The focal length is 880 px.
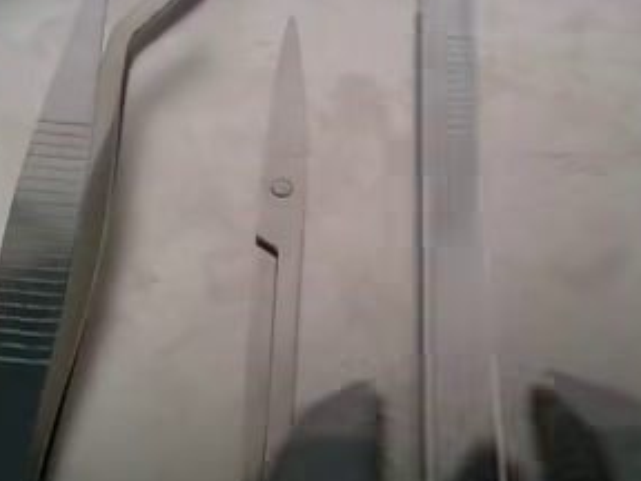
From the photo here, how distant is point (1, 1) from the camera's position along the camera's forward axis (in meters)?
0.137

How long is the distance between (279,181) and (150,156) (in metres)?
0.018

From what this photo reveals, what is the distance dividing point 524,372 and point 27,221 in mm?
67

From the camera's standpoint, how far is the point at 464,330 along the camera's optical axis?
111 mm

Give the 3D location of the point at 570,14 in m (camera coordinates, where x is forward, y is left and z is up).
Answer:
(0.140, -0.040, 0.036)

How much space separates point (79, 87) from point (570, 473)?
0.086m

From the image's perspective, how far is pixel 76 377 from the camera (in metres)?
0.109

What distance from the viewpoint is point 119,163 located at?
12.3cm

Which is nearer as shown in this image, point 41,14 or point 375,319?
point 375,319

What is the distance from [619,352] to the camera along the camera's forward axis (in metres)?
0.111

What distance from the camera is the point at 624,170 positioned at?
12.7 centimetres

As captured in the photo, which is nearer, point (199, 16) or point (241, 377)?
point (241, 377)

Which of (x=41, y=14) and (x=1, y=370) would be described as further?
(x=41, y=14)

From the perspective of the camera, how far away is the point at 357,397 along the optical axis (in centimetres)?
10.5

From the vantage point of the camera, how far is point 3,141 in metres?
0.125

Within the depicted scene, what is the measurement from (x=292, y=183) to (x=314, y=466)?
0.056 metres

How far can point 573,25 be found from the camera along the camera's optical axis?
139mm

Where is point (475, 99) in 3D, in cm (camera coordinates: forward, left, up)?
(13.1, -2.3, 2.1)

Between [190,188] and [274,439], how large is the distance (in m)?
0.038

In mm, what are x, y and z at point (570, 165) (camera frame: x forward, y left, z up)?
(127, -36, 11)
